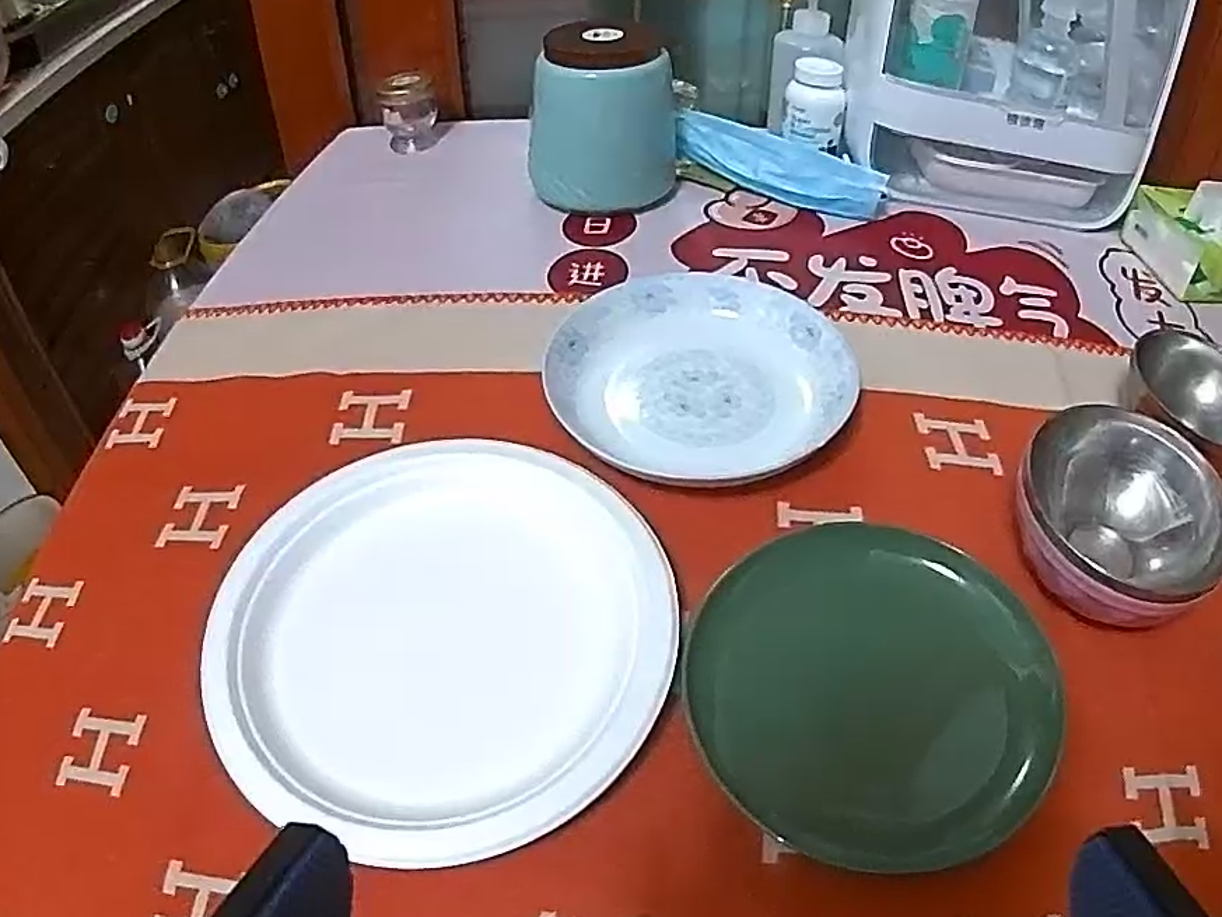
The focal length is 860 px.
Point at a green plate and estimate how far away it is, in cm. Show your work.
Position in the image: (874, 692)
Edges: (729, 568), (1019, 828)
Span in pixels = sqrt((1019 - 729)**2 + (828 - 568)**2) = 389 px
True span ~ 17.6 cm
Distance = focal length * true span / span in pixels = 860 * 17.6 / 389 = 38.9 cm
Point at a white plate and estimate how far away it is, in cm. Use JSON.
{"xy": [437, 650], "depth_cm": 38.6}
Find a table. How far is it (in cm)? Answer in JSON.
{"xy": [457, 230], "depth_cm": 59.8}
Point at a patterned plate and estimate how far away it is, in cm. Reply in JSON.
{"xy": [703, 377], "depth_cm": 49.7}
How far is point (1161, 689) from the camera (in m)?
0.40
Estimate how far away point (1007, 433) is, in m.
0.50
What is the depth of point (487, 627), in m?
0.40
